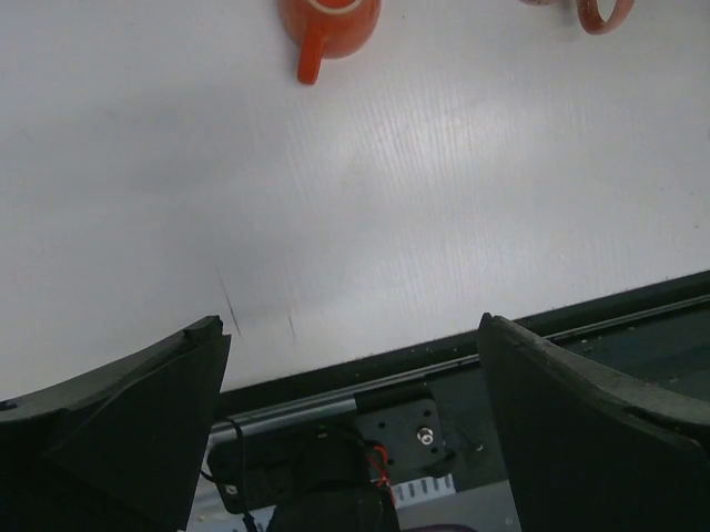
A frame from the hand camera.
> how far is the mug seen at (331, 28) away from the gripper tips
The fingertips are 17.9 centimetres from the mug seen at (331, 28).
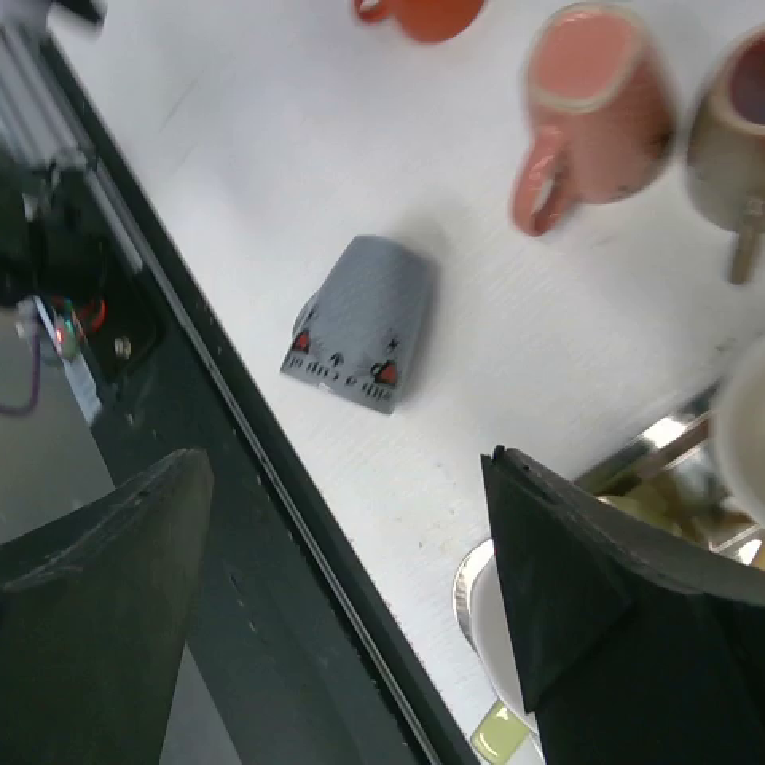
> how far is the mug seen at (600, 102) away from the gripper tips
The fingertips are 19.1 centimetres from the mug seen at (600, 102).
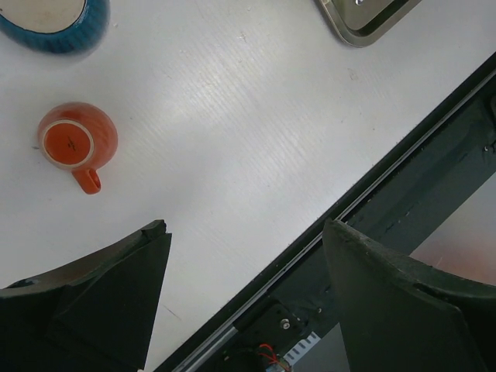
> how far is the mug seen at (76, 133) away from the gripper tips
The fingertips are 17.5 centimetres from the mug seen at (76, 133).
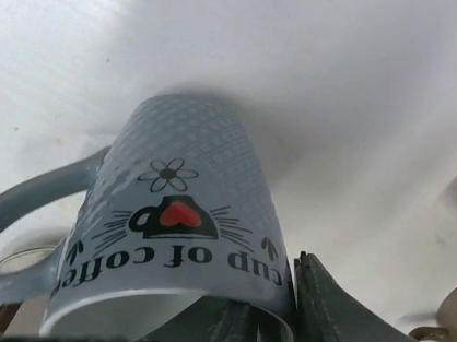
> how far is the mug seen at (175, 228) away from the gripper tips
The fingertips are 5.3 centimetres from the mug seen at (175, 228).
